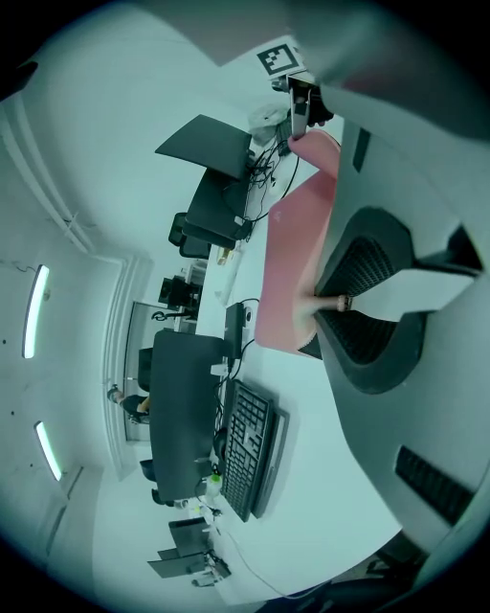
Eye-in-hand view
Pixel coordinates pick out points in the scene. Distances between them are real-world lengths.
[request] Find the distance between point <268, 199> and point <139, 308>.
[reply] 3.51 metres
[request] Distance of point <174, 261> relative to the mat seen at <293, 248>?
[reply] 3.33 metres
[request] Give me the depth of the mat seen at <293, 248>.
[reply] 0.32 metres
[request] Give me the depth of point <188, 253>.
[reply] 1.41 metres
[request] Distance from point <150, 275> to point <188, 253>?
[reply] 2.22 metres
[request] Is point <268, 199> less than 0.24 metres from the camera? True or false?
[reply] False
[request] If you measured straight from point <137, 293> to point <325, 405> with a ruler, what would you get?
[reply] 3.69 metres
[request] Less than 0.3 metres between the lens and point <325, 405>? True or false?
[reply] True
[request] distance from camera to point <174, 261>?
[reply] 3.04 metres
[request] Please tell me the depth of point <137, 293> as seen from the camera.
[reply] 2.81 metres
